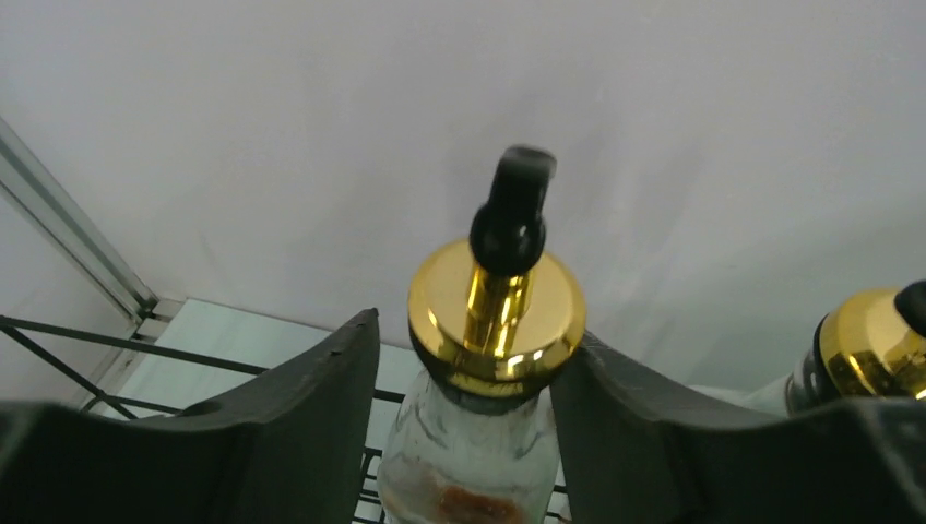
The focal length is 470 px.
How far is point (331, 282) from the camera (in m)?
0.466
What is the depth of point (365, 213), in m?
0.378
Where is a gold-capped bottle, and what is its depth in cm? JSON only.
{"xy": [496, 300], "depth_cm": 8.8}
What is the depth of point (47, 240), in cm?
46.3
